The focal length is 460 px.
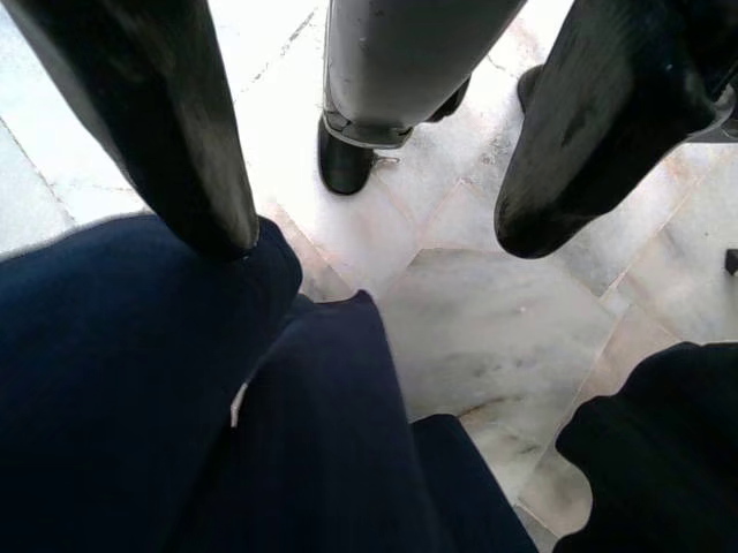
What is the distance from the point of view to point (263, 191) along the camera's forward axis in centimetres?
56.9

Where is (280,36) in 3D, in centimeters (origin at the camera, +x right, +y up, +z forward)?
(-10.6, 31.0, 56.3)

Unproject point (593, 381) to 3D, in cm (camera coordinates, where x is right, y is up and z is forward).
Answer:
(31.3, -13.4, 62.1)

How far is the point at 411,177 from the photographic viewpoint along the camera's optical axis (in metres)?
0.586

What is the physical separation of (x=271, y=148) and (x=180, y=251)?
1.673 feet

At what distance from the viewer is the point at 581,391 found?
2.037 feet

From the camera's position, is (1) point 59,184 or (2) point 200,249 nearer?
(2) point 200,249

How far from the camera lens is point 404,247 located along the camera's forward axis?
0.588 metres

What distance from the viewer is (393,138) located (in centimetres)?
31.3

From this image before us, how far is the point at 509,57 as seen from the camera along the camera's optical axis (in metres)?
0.589

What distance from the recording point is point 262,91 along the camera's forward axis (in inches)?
22.16

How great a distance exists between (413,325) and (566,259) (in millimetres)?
227

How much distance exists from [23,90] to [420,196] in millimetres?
501

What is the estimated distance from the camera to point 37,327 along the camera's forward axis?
7.4 centimetres

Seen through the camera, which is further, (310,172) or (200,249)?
(310,172)

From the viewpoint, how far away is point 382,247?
586mm

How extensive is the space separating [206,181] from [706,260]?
0.745 metres

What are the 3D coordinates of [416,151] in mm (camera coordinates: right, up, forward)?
(65, 172, 586)

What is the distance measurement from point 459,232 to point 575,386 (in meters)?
0.268

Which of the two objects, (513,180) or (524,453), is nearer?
(513,180)

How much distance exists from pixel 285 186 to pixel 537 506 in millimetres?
548
